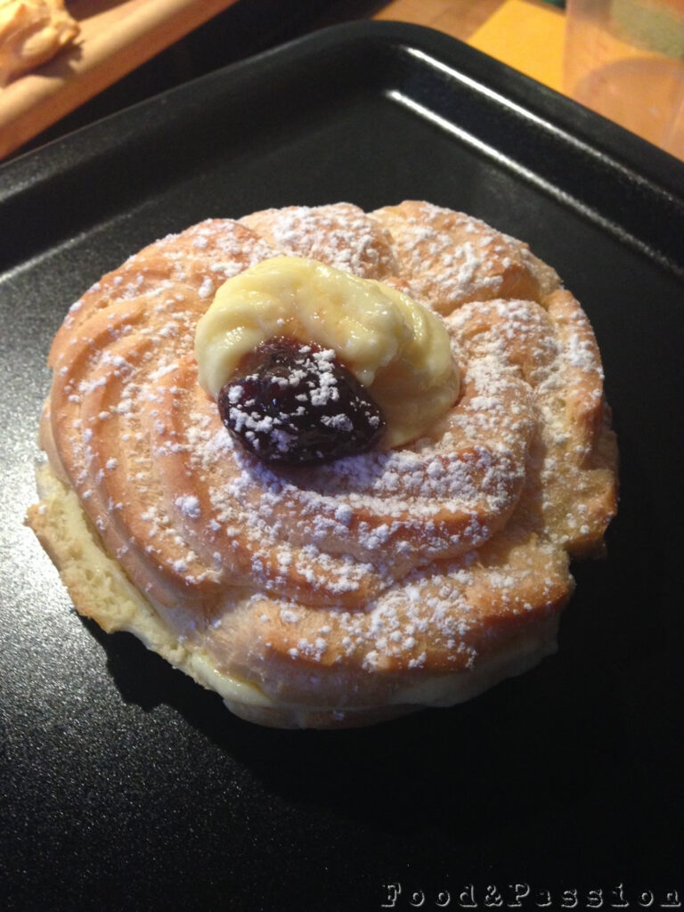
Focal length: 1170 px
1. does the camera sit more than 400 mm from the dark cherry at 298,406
Nope
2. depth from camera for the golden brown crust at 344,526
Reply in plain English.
The camera is 185 mm from the golden brown crust at 344,526.
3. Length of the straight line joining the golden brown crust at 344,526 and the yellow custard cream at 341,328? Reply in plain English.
Estimated: 32 mm.
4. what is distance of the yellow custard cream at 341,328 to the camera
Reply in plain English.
Roughly 185 mm from the viewpoint.
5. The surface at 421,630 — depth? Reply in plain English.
Roughly 185 mm.
